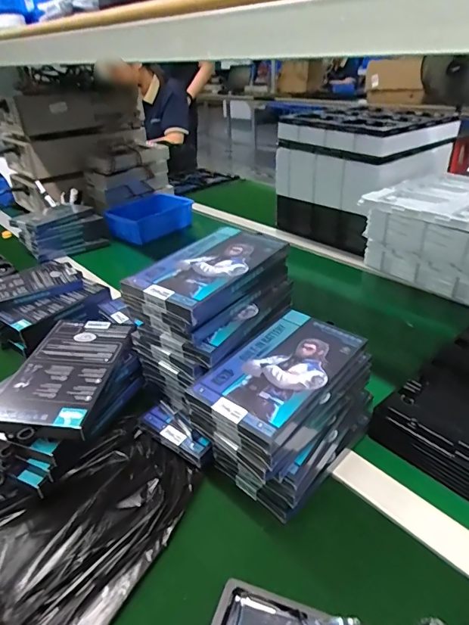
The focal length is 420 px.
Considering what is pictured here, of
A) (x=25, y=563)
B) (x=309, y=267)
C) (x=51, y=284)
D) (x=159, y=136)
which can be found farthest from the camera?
(x=159, y=136)

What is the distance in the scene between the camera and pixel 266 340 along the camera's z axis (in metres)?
0.434

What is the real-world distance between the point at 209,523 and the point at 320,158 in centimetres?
77.6

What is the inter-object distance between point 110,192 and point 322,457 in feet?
2.943

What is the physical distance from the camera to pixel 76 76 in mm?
1195

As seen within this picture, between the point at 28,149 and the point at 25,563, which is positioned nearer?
the point at 25,563

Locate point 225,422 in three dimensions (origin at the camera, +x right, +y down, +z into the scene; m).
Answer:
(-0.008, 0.094, 0.363)

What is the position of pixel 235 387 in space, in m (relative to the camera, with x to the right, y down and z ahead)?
(0.001, 0.067, 0.383)

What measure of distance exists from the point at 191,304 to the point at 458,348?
1.246 feet

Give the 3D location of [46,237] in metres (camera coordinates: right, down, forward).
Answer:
(-0.415, -0.164, 0.937)

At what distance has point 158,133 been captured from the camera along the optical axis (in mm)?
1707

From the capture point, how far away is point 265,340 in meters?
0.433

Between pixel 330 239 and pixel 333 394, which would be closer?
pixel 333 394

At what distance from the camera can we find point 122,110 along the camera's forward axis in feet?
3.634

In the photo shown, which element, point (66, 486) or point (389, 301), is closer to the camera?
point (66, 486)

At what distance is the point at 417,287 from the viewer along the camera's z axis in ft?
2.685

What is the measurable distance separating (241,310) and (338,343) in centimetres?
10.6

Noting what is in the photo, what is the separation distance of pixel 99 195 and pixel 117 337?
2.392 feet

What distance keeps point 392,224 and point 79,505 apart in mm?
685

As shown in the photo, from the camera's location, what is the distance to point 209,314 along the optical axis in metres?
0.407

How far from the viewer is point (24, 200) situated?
117.8 centimetres

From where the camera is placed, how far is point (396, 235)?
800 mm

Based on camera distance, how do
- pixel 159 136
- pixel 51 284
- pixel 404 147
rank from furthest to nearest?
pixel 159 136
pixel 404 147
pixel 51 284
